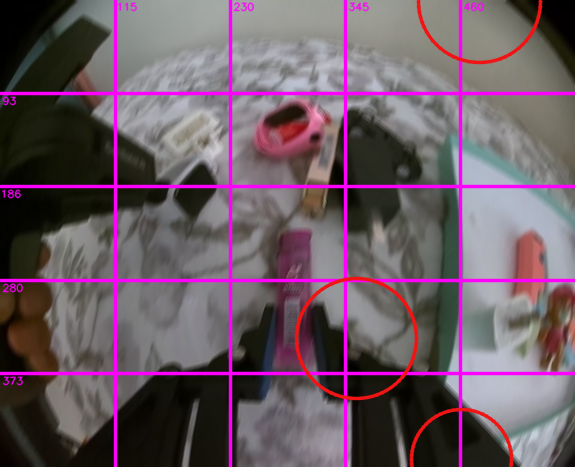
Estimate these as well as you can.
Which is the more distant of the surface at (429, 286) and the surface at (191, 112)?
the surface at (191, 112)

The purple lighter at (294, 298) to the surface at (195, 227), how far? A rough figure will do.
0.09 m

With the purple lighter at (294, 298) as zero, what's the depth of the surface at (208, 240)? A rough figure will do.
0.03 m

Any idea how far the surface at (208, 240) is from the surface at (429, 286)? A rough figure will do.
0.16 m

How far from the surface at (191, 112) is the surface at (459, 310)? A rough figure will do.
0.32 m

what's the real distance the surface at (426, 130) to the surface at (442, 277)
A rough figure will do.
0.16 m

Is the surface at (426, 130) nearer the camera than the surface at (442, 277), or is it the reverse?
the surface at (442, 277)

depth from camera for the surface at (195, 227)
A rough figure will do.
0.15 m

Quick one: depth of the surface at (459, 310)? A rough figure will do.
0.09 m

